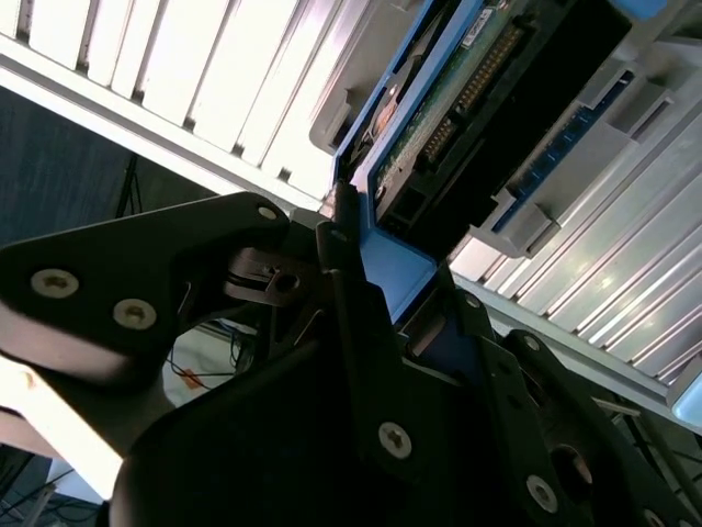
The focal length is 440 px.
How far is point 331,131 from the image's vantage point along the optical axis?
1.018 ft

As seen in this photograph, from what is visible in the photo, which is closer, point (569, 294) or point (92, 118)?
point (92, 118)

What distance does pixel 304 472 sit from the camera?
0.199 feet

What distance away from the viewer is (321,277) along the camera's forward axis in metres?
0.10

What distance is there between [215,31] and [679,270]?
0.42 m

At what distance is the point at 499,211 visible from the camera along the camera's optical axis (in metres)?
0.32

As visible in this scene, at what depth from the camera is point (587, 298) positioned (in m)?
0.40

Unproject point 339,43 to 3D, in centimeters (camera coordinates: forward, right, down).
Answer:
(29.2, -0.7, -14.7)

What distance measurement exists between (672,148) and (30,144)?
1401mm

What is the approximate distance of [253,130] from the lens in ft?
1.06

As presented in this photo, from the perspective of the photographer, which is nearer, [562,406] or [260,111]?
[562,406]

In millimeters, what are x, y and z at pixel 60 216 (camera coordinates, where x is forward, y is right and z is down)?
(1272, -853, -130)

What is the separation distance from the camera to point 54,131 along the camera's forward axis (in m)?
1.13

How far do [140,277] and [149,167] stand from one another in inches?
48.86

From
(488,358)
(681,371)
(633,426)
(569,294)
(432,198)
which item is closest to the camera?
(488,358)

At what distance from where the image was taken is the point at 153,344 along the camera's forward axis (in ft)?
0.21

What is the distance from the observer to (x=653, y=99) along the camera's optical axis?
0.28 metres

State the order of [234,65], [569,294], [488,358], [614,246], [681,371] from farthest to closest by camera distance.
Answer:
[681,371], [569,294], [614,246], [234,65], [488,358]

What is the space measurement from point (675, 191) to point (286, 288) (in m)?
0.36

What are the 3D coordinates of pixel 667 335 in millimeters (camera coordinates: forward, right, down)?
(419, 310, 73)

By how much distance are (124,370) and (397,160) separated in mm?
102

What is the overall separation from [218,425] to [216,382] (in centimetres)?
147.6
